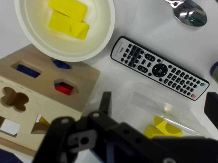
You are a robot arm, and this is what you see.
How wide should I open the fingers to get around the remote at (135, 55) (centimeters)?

4.8

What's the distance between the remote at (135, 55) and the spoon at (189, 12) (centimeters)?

11.4

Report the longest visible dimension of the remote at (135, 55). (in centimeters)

20.6

